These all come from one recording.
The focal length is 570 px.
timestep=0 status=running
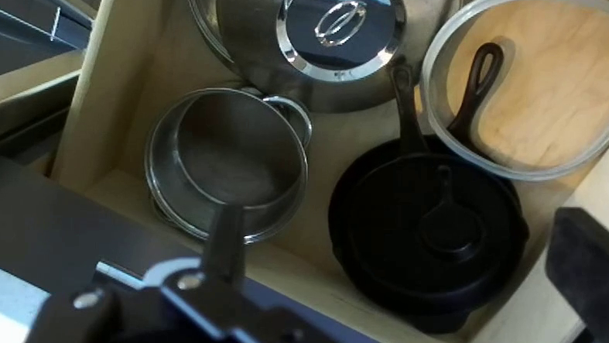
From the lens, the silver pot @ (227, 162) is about 82 cm away.
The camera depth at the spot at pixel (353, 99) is 71 cm.
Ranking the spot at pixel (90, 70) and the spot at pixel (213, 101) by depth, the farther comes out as the spot at pixel (213, 101).
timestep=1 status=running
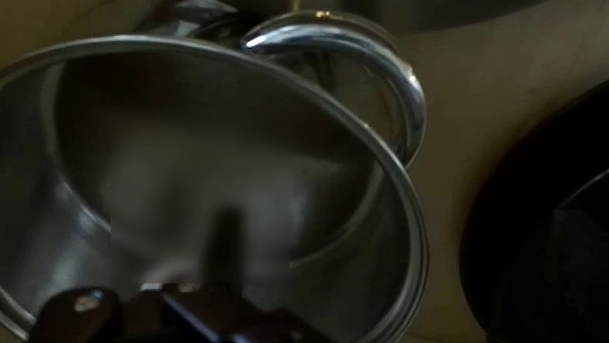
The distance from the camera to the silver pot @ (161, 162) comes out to 33 cm.
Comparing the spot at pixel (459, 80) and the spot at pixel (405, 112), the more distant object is the spot at pixel (459, 80).
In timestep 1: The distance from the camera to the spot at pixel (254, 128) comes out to 30 cm.
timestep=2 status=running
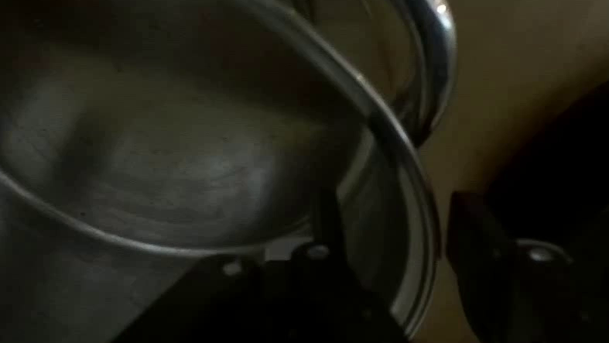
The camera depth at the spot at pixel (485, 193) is 26 cm.
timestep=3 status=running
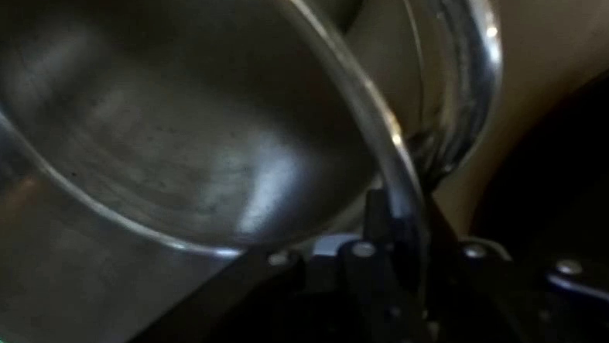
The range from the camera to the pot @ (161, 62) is 24 cm.
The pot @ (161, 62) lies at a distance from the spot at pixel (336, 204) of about 10 cm.
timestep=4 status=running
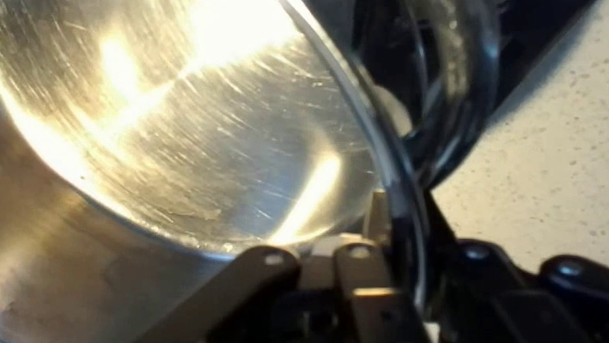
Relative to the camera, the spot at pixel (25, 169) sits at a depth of 26 cm.
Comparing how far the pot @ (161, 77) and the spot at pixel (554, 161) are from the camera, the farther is the spot at pixel (554, 161).
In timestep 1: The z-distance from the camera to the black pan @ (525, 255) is 29 cm.
